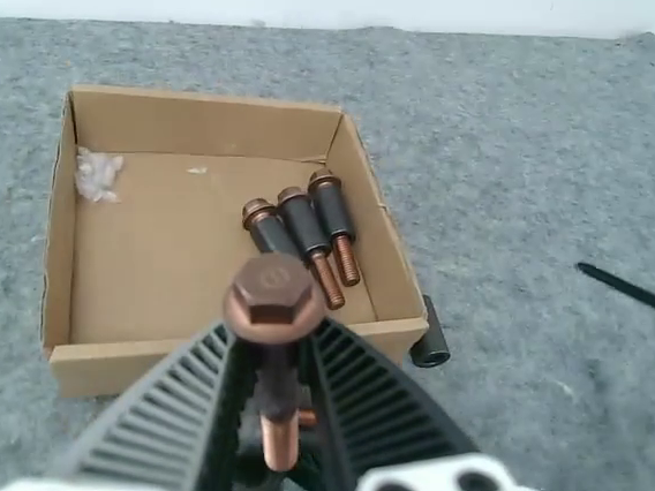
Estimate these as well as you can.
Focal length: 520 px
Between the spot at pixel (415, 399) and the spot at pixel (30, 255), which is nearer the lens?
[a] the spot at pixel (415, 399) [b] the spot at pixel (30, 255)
a
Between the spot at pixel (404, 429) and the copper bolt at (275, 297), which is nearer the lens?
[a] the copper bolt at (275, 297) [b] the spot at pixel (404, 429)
b
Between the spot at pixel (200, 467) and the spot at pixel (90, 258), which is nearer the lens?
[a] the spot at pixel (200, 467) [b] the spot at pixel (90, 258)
a
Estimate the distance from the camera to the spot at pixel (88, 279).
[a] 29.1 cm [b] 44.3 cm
a
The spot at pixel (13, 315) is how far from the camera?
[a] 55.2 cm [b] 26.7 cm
b
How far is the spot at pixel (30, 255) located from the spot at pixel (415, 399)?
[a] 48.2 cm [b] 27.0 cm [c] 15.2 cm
b
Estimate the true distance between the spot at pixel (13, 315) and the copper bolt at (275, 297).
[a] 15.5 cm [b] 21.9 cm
b
